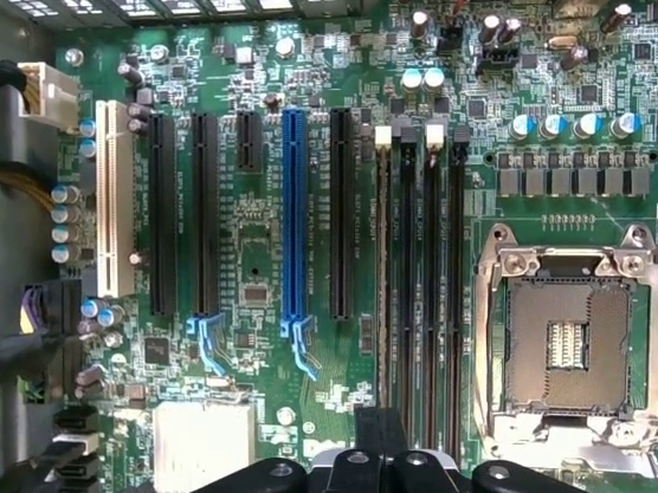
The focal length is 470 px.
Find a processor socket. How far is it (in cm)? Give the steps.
Pixel: (568, 342)
Endpoints: (567, 458), (569, 248)
Size in pixels = √((569 − 567)² + (458 − 248)²) = 210 px
Physical size ≈ 8.8 cm
Depth = focal length × physical size / size in pixels = 470 × 8.8 / 210 = 19.7 cm
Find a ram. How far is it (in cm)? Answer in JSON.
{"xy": [382, 265], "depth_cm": 20.3}
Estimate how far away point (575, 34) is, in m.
0.19
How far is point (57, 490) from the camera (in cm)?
21.6
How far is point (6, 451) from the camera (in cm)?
20.6
